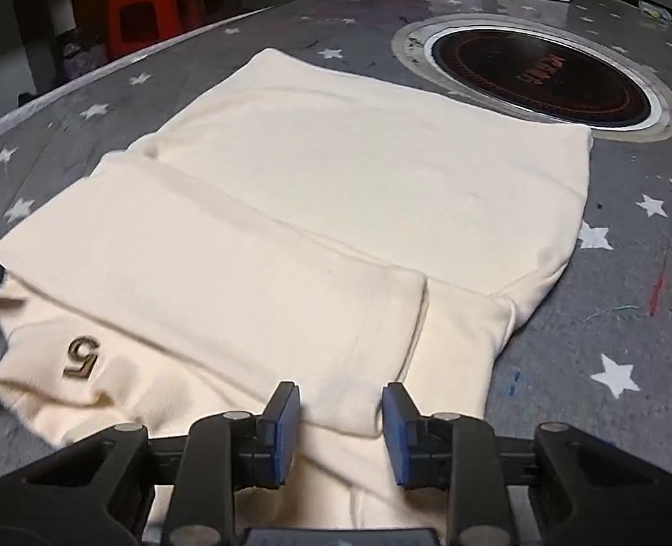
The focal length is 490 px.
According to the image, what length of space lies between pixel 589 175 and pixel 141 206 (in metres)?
0.285

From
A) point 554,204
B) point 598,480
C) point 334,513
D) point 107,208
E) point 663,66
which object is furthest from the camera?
point 663,66

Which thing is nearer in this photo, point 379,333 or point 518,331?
point 379,333

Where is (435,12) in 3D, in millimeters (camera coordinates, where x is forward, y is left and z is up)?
(559, -126, 332)

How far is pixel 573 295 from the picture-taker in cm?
22.9

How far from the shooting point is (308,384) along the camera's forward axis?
17.6 cm

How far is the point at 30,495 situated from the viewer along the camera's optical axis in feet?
0.186

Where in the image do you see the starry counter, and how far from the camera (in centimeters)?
(671, 320), 21.7 centimeters

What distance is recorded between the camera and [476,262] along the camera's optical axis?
0.775 ft

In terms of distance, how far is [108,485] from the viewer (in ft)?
0.210

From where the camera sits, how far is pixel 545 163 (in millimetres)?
295

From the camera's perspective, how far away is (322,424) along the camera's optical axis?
0.164 meters

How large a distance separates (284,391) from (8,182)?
0.989ft

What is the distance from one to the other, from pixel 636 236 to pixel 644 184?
0.230 feet

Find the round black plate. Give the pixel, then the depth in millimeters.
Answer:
(538, 81), 425 millimeters

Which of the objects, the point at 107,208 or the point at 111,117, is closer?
the point at 107,208

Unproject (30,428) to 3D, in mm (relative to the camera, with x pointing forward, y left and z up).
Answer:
(170, 128, -65)

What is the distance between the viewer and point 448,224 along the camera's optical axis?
25.6cm

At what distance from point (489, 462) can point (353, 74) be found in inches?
14.37
